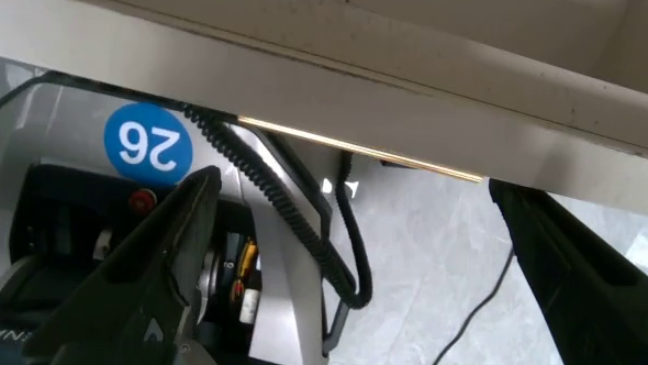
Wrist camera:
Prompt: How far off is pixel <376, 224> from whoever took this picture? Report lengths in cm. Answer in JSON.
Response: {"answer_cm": 71.7}

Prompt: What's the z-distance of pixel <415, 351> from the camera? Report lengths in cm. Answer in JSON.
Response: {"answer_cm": 90.2}

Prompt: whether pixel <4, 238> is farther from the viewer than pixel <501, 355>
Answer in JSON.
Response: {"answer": false}

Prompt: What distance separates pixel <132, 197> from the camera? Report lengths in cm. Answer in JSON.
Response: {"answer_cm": 39.5}

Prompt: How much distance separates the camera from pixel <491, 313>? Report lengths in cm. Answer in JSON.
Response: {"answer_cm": 83.2}

